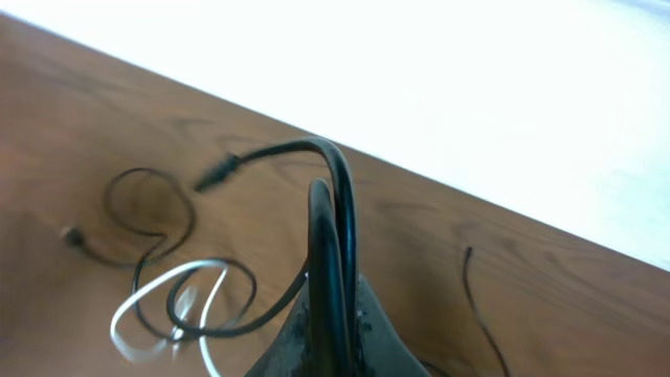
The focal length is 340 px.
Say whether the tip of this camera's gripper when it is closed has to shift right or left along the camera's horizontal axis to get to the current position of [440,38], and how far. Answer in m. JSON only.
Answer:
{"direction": "right", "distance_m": 0.148}

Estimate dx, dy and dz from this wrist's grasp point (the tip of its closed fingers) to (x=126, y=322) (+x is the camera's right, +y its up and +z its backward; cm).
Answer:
(-25.0, -13.0, -31.5)

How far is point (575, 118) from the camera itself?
1.572ft

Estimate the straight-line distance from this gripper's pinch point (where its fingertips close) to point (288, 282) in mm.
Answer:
402

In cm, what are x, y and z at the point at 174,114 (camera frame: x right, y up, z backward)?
(-29.6, 13.6, -63.6)

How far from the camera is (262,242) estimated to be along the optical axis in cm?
51.0

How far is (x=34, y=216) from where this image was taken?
46.8cm

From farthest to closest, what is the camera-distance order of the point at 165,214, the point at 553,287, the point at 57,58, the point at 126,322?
the point at 57,58 > the point at 553,287 > the point at 165,214 > the point at 126,322

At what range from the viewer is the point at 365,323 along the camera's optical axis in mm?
72

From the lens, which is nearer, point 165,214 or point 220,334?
point 220,334

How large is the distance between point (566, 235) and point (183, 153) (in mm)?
718

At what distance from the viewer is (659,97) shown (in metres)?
0.427

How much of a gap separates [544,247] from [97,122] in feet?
2.711

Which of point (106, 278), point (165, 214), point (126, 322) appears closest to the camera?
point (126, 322)

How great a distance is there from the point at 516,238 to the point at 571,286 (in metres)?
0.111

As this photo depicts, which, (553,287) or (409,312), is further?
(553,287)

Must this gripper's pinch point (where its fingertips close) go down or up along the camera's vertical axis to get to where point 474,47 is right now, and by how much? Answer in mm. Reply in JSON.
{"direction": "up", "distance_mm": 223}

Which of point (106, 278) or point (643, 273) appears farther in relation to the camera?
point (643, 273)

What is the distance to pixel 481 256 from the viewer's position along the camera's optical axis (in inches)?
22.40

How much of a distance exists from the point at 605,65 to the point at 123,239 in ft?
2.215

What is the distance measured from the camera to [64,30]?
2.334 feet

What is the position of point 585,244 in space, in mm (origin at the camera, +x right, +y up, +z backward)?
(477, -108, -631)

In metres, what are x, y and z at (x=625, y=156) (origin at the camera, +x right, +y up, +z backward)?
(0.431, 0.045, -0.494)

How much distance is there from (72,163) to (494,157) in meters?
0.684

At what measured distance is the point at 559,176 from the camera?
1.820ft

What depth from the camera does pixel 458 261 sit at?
55.4 centimetres

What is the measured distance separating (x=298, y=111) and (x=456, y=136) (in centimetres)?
28.8
